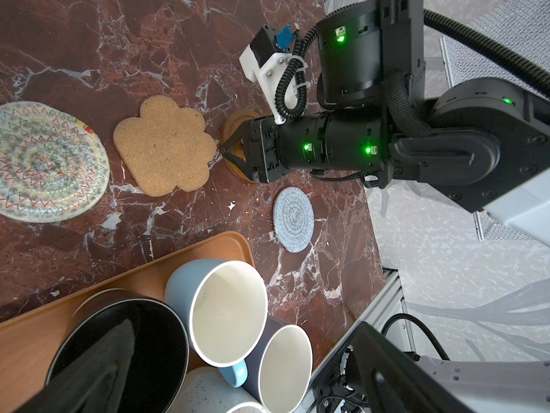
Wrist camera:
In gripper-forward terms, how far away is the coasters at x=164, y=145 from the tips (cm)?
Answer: Moving straight along its axis, the tool tip reaches the level of the coasters at x=164, y=145 after 22.8 cm.
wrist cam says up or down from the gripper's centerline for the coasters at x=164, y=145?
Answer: Seen from the hand camera, aiming at the coasters at x=164, y=145 calls for a shift up.
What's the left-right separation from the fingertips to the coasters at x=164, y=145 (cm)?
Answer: Measured left/right from the fingertips, the coasters at x=164, y=145 sit 9.4 cm left.
